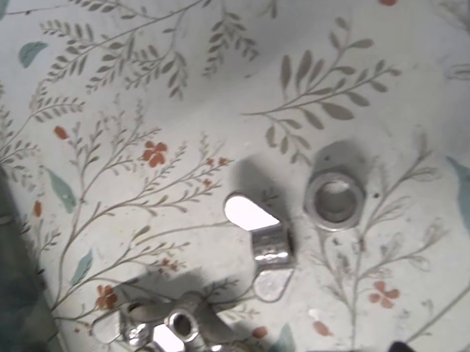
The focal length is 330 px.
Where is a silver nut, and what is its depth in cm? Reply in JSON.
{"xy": [333, 203], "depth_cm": 15.0}
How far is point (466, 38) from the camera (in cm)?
12.8
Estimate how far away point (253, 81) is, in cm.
15.7
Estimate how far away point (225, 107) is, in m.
0.163
